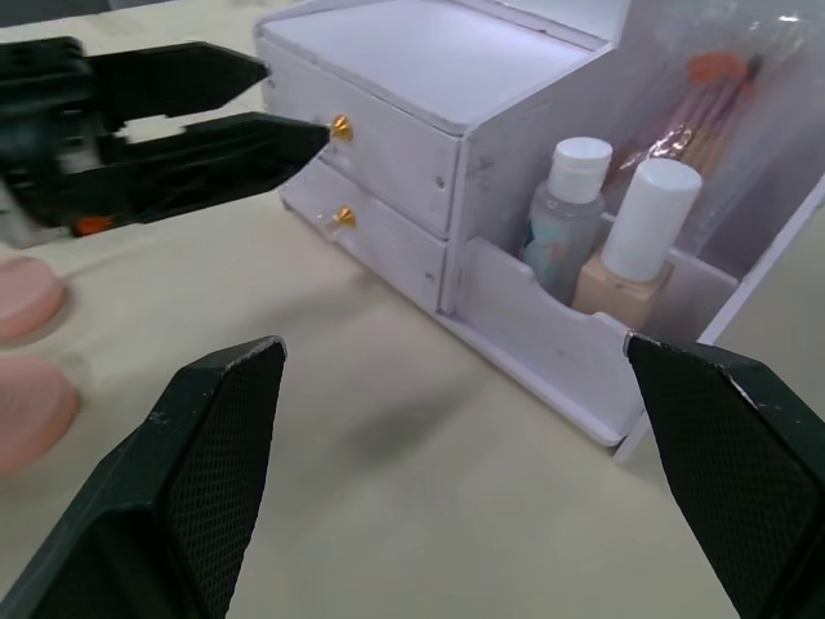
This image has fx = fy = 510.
* **the white cap at (665, 186) longest visible dimension:** 4.9 cm
* **width of the white cap at (665, 186):** 2.3 cm
* **farther one between the white cap at (665, 186) and the round pink sponge at (39, 400):** the round pink sponge
